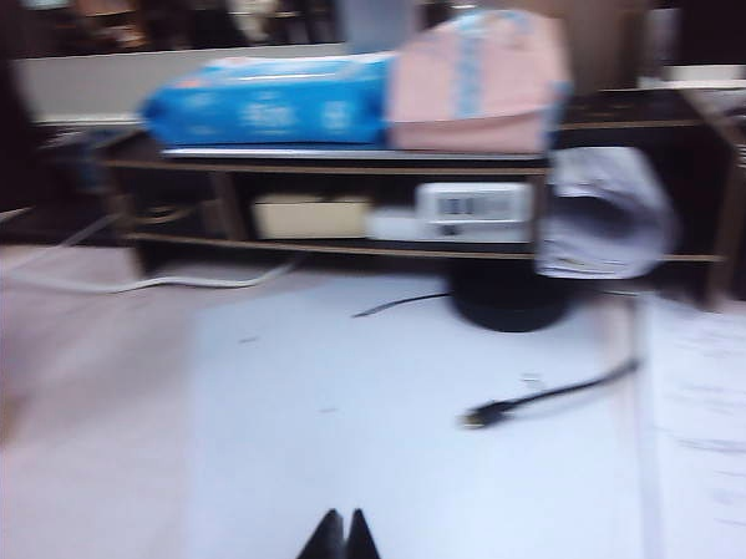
The side-to-side move that centers the gripper on the handwritten page near <720, 376> is twenty centimetres to the right.
The gripper's remaining advance to be level with the handwritten page near <720, 376> is twenty-one centimetres.
From the viewpoint of this photo, the pink pack is thirty-eight centimetres away.
The horizontal offset in the image from the tool tip to the pink pack is five centimetres to the right.
